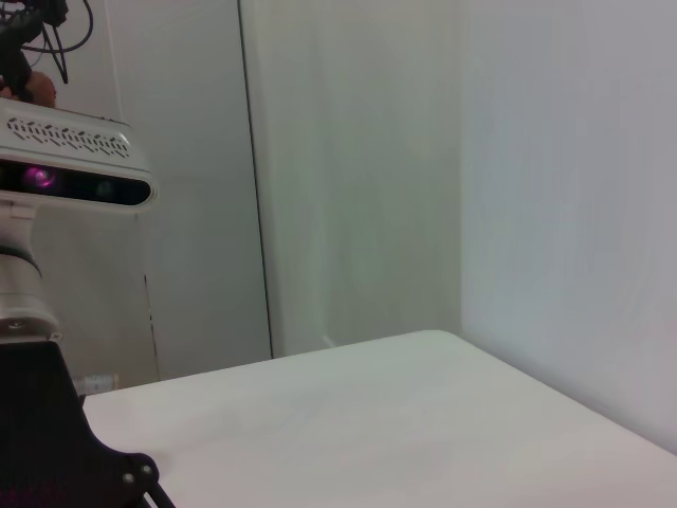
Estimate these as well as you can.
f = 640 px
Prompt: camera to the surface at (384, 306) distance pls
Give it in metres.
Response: Roughly 1.229 metres

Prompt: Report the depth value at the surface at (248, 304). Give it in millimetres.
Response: Roughly 2029 millimetres

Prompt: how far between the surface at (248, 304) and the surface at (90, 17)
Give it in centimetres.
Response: Roughly 92.2 centimetres

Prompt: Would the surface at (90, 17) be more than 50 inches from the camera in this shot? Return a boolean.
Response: True

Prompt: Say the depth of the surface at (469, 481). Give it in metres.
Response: Roughly 0.492 metres

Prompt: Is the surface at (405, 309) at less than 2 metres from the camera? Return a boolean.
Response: True

